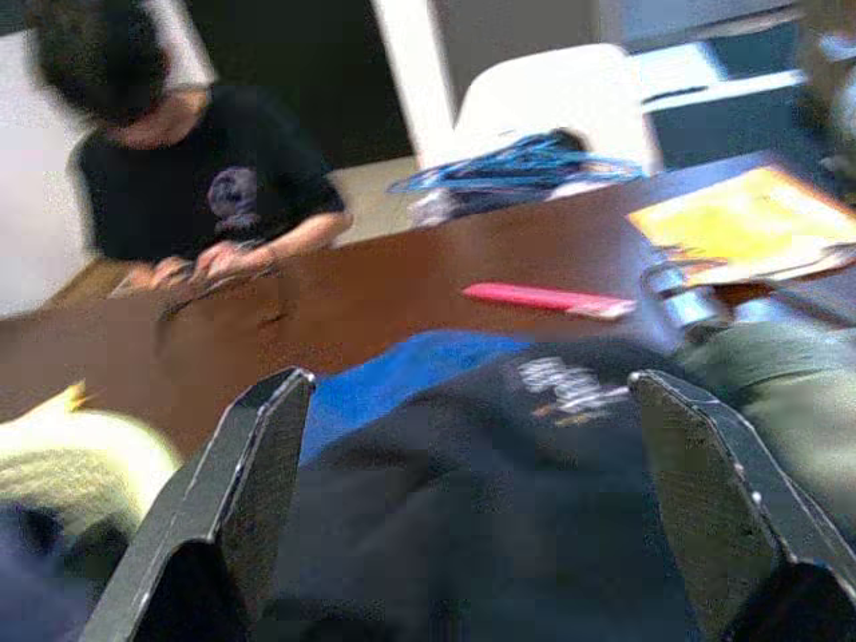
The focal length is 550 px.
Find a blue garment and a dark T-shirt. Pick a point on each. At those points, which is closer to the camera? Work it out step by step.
Blue garment: at (355, 397), depth ≈ 39.1 cm
Dark T-shirt: at (242, 179), depth ≈ 92.5 cm
Compare the depths: 39.1 < 92.5
Answer: blue garment
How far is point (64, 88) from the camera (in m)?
0.764
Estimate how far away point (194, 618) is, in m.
0.067
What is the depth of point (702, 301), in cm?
36.8
